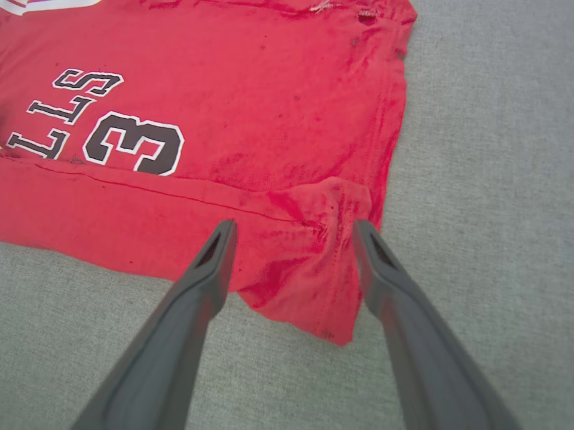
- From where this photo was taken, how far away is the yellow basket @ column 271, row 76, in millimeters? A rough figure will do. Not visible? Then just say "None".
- None
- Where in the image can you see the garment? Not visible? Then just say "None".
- column 243, row 90
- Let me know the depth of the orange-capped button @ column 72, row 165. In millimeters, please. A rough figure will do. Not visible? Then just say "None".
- None
